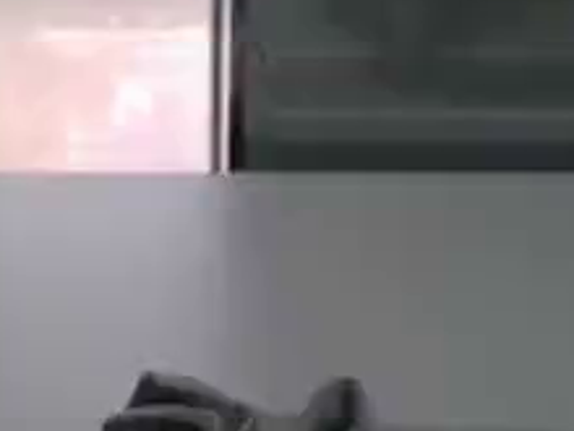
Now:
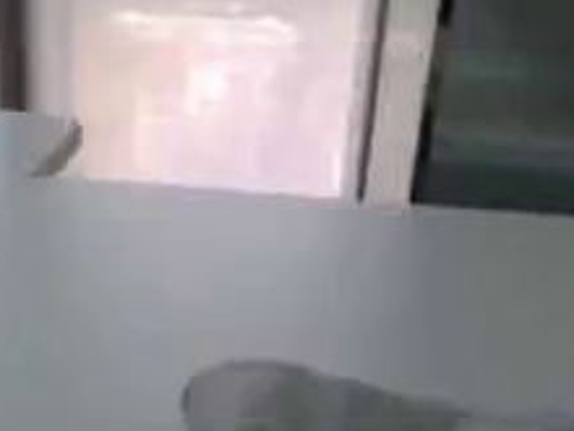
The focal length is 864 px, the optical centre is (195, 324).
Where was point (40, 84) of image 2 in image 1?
out of view
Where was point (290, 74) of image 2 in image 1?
[147, 69]
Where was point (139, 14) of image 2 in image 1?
out of view
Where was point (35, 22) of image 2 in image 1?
out of view
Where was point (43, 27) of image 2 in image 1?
out of view
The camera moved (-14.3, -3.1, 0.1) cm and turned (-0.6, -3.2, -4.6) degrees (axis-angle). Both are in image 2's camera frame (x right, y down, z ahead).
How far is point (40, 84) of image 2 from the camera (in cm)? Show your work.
In image 1: out of view, so can't triangulate
Depth ≈ 176.0 cm
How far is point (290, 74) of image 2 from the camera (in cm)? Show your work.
In image 1: (147, 69)
Lens distortion: small
Corrected for the turn = (147, 69) rotated by (0.6, 3.2, 4.6) degrees = (216, 58)
Parallax in x = 216 − 290 = -74 px
Pixels from centre = 216 − 195 = 21 px
Depth = (focal length × move right − pixels from centre × move ahead) ÷ parallax = (864 × (-14.3) − 21 × 0.1) ÷ (-74) = (-12355.2 − 2.1) ÷ (-74) = -12357.3 ÷ (-74) = 167.0 cm
